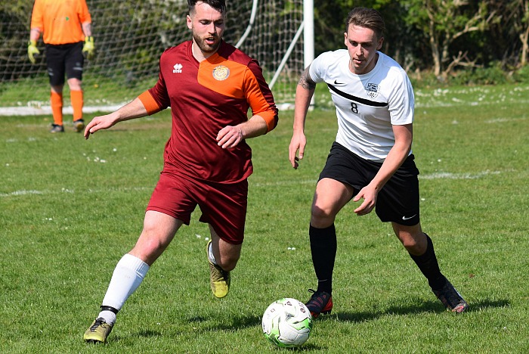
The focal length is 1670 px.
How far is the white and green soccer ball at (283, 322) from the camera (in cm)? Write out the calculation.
Opposite edges: (261, 322), (312, 322)
Actual size ≈ 28.1 cm
Size in the image = 312 - 261 = 51 px
Distance from the camera = focal length * actual size / size in the image = 1670 * 28.1 / 51 = 920.1 cm
